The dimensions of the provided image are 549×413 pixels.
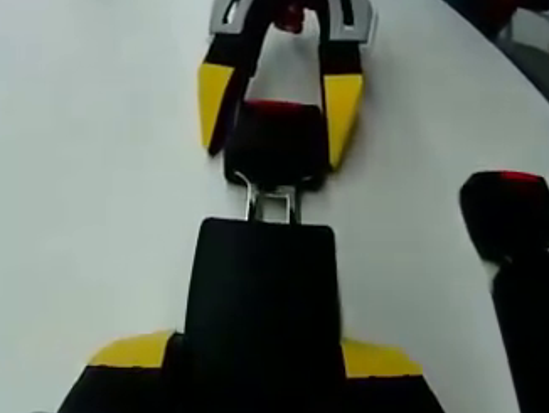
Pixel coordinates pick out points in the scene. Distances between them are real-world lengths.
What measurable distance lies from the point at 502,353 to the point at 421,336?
0.143ft

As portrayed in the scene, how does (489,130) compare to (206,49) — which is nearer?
(489,130)

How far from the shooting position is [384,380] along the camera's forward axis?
0.282ft

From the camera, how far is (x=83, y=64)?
25.4 cm

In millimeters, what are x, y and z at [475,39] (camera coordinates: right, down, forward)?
(252, -197, 355)

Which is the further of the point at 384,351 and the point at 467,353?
the point at 467,353

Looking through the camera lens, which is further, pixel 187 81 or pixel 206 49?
pixel 206 49

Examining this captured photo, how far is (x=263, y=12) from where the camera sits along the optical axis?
201mm

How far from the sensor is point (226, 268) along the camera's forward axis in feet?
0.359

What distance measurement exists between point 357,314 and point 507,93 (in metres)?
0.272

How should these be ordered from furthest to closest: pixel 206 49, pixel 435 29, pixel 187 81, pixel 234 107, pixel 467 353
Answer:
pixel 435 29 → pixel 206 49 → pixel 187 81 → pixel 234 107 → pixel 467 353

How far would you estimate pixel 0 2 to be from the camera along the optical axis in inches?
16.41

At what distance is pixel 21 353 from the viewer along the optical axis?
113 mm

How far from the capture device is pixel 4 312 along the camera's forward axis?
0.122 metres

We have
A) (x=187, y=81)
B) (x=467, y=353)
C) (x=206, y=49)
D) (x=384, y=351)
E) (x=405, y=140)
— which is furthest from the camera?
(x=206, y=49)

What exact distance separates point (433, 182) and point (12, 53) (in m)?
0.402

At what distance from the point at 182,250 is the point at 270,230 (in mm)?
54

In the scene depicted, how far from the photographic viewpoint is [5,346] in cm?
11.3

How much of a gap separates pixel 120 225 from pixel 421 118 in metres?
0.202

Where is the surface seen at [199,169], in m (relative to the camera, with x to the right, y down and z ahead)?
(-0.040, -0.019, 0.186)

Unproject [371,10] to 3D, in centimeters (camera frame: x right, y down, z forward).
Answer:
(5.8, -11.2, 18.0)

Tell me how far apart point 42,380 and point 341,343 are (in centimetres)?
11.5

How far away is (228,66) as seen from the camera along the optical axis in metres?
0.182
